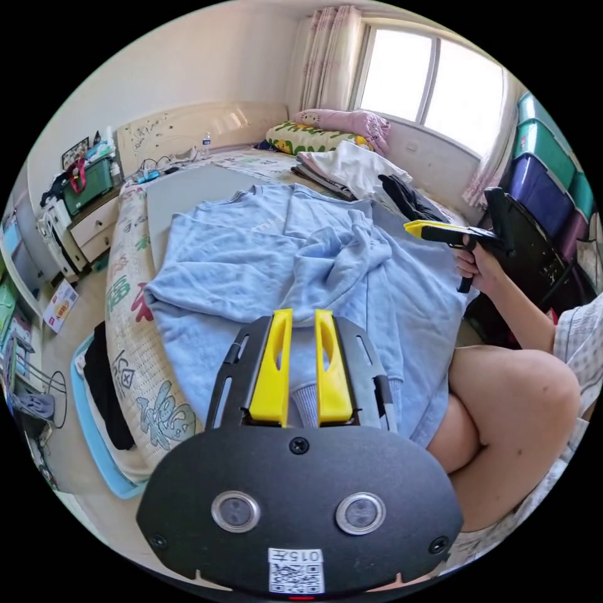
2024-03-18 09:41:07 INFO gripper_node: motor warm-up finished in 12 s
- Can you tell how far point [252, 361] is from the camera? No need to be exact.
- ~8 centimetres
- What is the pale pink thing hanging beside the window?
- A curtain.
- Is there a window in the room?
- Yes, there is.
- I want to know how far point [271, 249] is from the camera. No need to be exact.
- ~32 centimetres
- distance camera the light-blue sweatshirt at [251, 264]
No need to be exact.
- ~29 centimetres
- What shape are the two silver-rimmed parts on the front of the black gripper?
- They are round.
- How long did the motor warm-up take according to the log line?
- 12 s
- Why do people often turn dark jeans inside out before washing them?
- It helps keep the colour from fading.
